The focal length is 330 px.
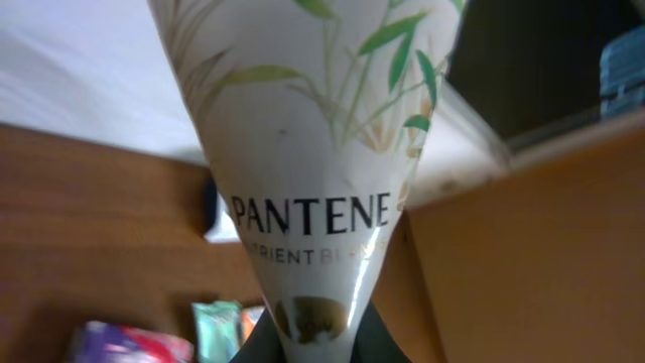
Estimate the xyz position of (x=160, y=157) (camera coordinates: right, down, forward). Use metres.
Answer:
(-0.274, -0.041, 0.548)

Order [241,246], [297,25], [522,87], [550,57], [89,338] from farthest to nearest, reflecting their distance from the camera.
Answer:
[522,87] > [550,57] > [241,246] > [89,338] > [297,25]

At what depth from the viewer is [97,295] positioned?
1.351 feet

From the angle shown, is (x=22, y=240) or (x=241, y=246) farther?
(x=241, y=246)

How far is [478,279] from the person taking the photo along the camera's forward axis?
41.14 inches

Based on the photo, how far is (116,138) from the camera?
18.67 inches

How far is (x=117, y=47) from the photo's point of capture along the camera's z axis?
0.333 metres

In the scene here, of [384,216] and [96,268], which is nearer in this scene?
[384,216]

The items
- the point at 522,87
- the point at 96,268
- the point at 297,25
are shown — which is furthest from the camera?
the point at 522,87

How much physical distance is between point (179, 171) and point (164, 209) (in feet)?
0.249

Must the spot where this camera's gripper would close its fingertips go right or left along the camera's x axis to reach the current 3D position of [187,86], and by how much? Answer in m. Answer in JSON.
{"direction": "left", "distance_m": 0.025}

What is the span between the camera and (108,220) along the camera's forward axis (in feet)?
1.488

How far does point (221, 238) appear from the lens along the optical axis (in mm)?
551

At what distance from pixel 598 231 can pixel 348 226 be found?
1.104m

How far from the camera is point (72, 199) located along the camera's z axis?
1.409 feet

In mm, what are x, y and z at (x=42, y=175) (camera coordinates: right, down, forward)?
(-360, -8, 415)

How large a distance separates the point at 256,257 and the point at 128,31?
0.349 metres

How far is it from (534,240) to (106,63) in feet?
3.594

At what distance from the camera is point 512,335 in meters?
0.973

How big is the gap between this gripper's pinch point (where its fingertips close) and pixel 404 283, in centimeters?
100.2

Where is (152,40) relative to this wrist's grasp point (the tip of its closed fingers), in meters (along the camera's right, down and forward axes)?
(-0.175, -0.179, 0.238)

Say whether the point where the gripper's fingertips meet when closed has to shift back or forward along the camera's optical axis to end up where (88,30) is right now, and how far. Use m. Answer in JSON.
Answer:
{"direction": "forward", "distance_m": 0.214}

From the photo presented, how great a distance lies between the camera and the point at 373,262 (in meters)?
0.067

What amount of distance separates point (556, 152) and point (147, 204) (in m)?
1.066

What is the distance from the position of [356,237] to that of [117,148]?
1.789ft

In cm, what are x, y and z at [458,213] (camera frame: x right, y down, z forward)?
(45.4, 10.5, 110.6)
